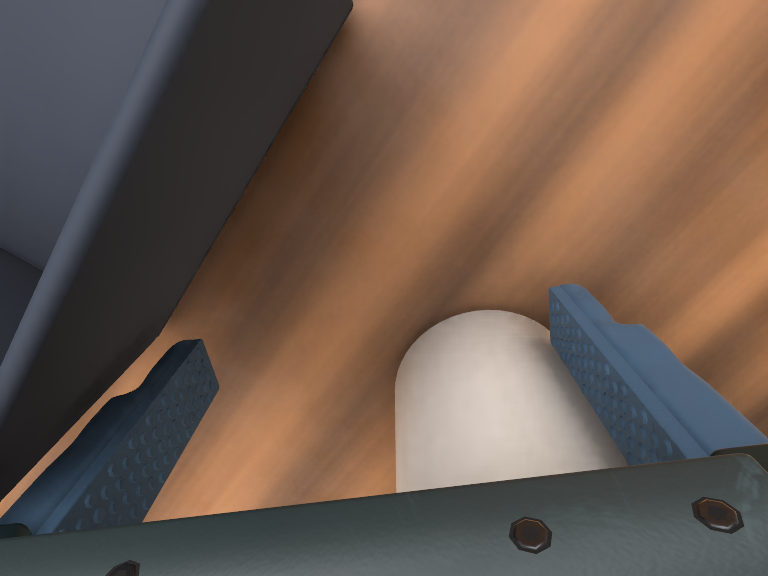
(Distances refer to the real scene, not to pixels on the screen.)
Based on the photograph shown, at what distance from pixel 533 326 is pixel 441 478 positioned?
0.240 ft

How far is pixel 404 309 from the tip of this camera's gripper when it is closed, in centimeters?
2.4

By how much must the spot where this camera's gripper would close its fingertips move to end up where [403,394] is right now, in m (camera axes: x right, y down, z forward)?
(0.009, 0.019, 0.004)

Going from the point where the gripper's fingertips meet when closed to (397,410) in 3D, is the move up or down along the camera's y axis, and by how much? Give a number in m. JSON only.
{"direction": "down", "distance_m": 0.025}

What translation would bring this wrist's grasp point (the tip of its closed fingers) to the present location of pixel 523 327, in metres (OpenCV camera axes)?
(0.050, -0.004, 0.005)

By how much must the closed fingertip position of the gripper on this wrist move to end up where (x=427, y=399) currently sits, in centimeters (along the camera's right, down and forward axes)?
(1.5, 1.6, -1.6)

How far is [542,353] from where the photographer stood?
0.467 feet

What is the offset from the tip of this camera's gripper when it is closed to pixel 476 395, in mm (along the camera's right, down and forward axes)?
(27, 12, -28)

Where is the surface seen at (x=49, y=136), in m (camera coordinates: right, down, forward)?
(-0.101, -0.046, 0.141)

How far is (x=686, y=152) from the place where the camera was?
14.9 centimetres

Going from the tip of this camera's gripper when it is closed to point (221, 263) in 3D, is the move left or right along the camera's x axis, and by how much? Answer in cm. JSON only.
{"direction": "left", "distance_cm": 5.5}

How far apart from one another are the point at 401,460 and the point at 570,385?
0.05 metres

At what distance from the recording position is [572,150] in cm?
14.9

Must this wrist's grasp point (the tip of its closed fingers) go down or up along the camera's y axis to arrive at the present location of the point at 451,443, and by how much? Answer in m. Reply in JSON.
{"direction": "down", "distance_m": 0.021}

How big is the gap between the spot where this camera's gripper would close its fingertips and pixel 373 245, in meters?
0.03

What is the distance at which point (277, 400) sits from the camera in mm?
188

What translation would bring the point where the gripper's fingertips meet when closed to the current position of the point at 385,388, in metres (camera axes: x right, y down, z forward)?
(0.003, 0.023, 0.034)

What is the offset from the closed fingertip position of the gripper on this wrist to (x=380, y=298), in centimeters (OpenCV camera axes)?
(0.1, -1.3, 1.9)

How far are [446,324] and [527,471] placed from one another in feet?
0.24

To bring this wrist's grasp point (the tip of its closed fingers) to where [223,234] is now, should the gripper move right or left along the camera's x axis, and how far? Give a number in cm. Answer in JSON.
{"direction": "left", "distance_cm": 5.3}
